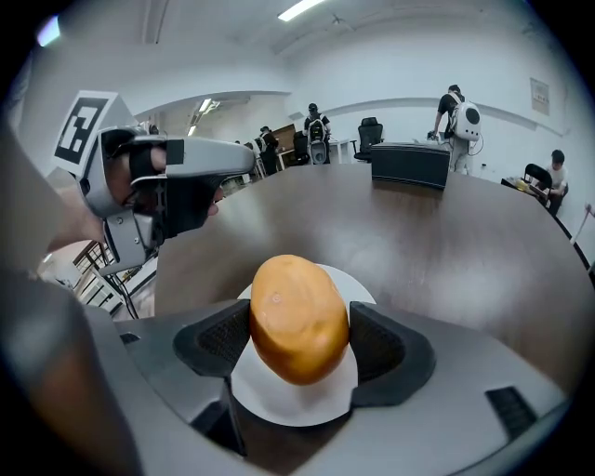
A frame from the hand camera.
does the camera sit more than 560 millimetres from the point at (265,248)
no
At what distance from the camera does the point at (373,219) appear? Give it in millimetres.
241 millimetres
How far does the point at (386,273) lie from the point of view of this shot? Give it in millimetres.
151 millimetres
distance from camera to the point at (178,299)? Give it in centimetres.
18.8 centimetres
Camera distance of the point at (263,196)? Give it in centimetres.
50.9 centimetres
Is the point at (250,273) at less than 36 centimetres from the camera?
yes
